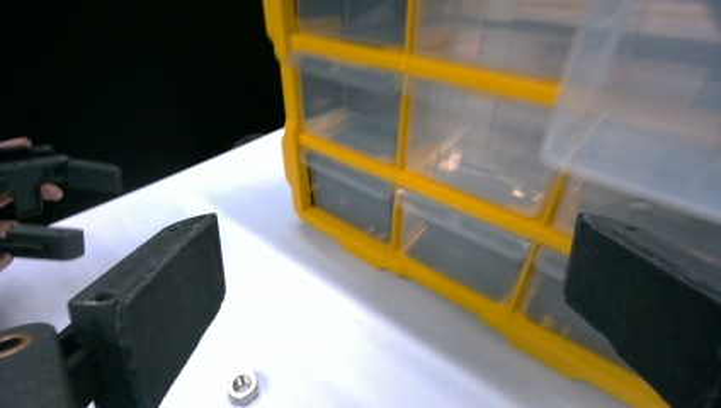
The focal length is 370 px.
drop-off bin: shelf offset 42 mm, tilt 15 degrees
Which object has the greater depth, pixel <567, 157> or the nut at <242, 388>? -> Probably the nut at <242, 388>.
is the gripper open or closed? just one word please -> open
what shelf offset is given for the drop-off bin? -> 42 mm
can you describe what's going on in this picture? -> a gripper's dark fingers reach in from both sides over a white tabletop with a small metal hex nut on it. behind that is a yellow-framed cabinet with clear plastic drawers, and one drawer looks pulled out at the upper right. on the left there's another dark gripper-like device with someone's fingers by it, against a black background.
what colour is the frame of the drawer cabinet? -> yellow
What is the distance between the camera and pixel <279, 318>? -> Estimated at 336 mm.
What is the distance between the camera and pixel <138, 72>? -> Maybe 1189 mm.
